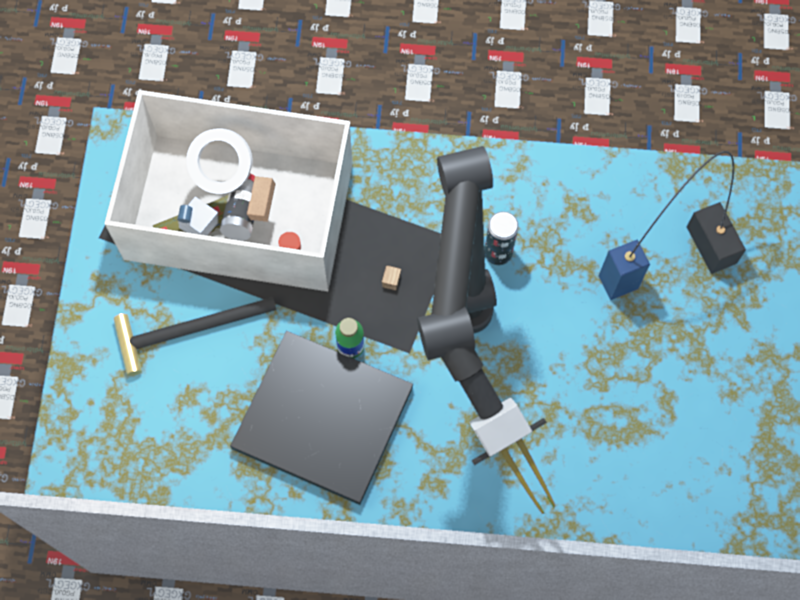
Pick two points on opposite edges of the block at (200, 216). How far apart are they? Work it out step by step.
Real size ≈ 5.7 cm
Opposite edges: (190, 232), (208, 206)
Apparent size = sqrt((208 - 190)^2 + (232 - 206)^2) = 32 px
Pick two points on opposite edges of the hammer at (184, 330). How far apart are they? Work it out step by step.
Real size ≈ 28.2 cm
Opposite edges: (120, 346), (275, 308)
Apparent size = sqrt((275 - 120)^2 + (346 - 308)^2) = 160 px
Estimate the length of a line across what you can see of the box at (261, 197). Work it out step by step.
Real size ≈ 8.0 cm
Opposite edges: (257, 220), (266, 177)
Apparent size = sqrt((266 - 257)^2 + (220 - 177)^2) = 44 px
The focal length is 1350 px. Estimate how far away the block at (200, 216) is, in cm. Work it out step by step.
Distance = focal length * real size / apparent size = 1350 * 5.7 / 32 = 240.5 cm
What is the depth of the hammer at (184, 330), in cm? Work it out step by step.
Distance = focal length * real size / apparent size = 1350 * 28.2 / 160 = 237.9 cm
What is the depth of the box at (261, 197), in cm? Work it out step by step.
Distance = focal length * real size / apparent size = 1350 * 8.0 / 44 = 245.5 cm
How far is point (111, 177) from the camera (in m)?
2.523
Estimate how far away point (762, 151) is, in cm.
323.1
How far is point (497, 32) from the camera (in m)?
3.338
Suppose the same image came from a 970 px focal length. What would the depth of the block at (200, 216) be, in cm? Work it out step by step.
Distance = focal length * real size / apparent size = 970 * 5.7 / 32 = 172.8 cm
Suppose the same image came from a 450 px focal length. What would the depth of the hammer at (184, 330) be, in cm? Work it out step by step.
Distance = focal length * real size / apparent size = 450 * 28.2 / 160 = 79.3 cm
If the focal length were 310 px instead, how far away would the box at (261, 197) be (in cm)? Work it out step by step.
Distance = focal length * real size / apparent size = 310 * 8.0 / 44 = 56.4 cm
